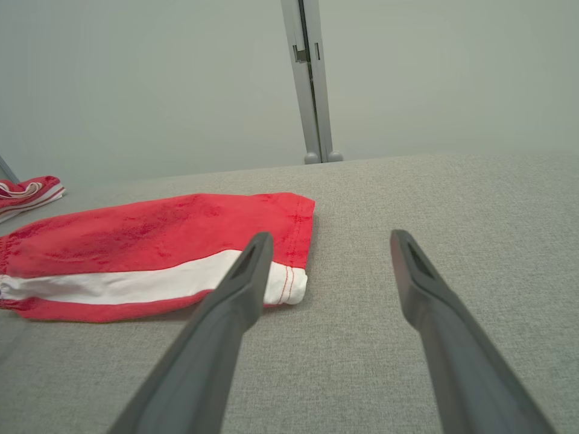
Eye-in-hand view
Q: Distance of pixel column 153, row 351 from the lens? Give it in centimetres. Leave out the unit.
A: 24.4
Q: What's the camera depth reading for pixel column 216, row 328? Give it in centimetres. Leave out the unit.
A: 7.4
Q: What's farther from the viewpoint: pixel column 563, row 108 or pixel column 343, row 396?
A: pixel column 563, row 108
Q: I'd like to know the distance between pixel column 153, row 351 and pixel column 343, row 396. Give it in centimetres. Leave out the unit.
A: 15.2
